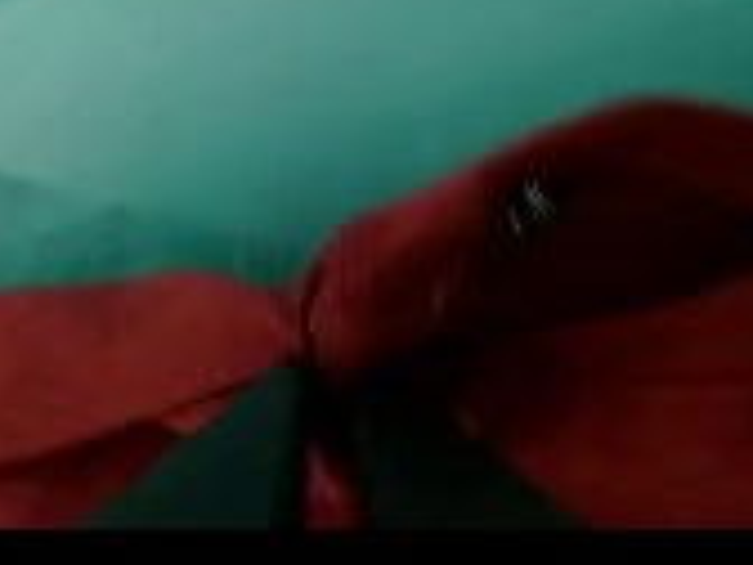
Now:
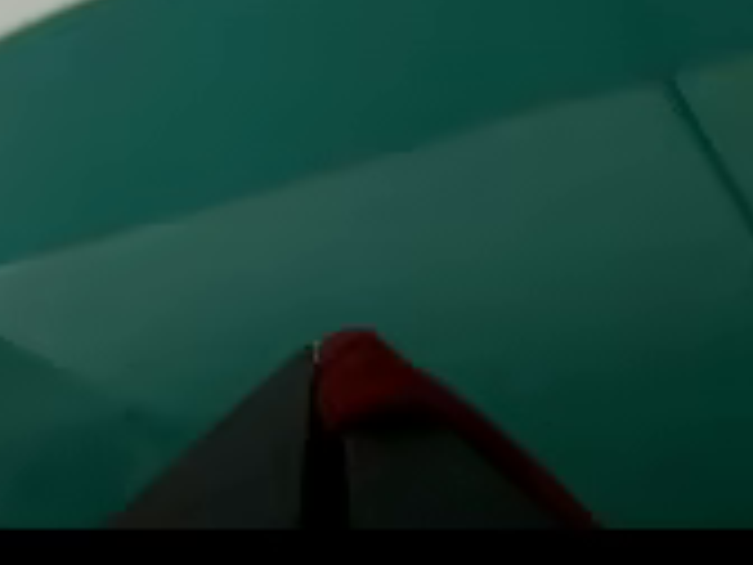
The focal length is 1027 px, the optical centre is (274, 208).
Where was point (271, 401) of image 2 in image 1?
on the gripper
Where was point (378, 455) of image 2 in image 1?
on the gripper
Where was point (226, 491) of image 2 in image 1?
on the gripper
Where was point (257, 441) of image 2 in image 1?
on the gripper
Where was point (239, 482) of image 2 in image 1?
on the gripper
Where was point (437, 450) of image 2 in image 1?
on the gripper
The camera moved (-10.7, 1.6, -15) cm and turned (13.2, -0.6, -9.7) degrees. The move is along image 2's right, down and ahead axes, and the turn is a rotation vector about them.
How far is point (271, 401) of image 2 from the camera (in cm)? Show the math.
Match in image 1: it moves with the camera, so can't triangulate
Depth ≈ 14.1 cm
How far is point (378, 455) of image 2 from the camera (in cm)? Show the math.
Match in image 1: it moves with the camera, so can't triangulate
Depth ≈ 12.6 cm
